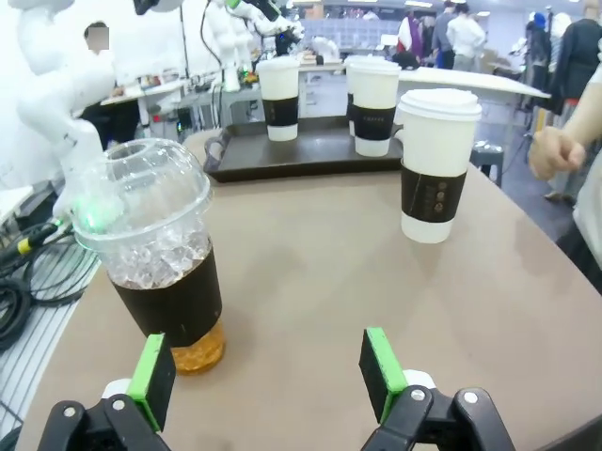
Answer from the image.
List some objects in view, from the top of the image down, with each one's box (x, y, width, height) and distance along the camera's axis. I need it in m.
white paper coffee cup: [257, 56, 43, 85]; 0.612 m
white table: [299, 60, 45, 57]; 1.995 m
white paper coffee cup: [350, 62, 51, 95]; 0.520 m
white table: [400, 68, 150, 81]; 1.626 m
white table: [101, 80, 85, 57]; 1.928 m
white table: [178, 85, 83, 45]; 2.145 m
white paper coffee cup: [398, 89, 84, 154]; 0.295 m
dark serving tray: [204, 117, 199, 65]; 0.661 m
clear plastic iced cup: [72, 139, 153, 234]; 0.162 m
white table: [0, 186, 33, 39]; 0.807 m

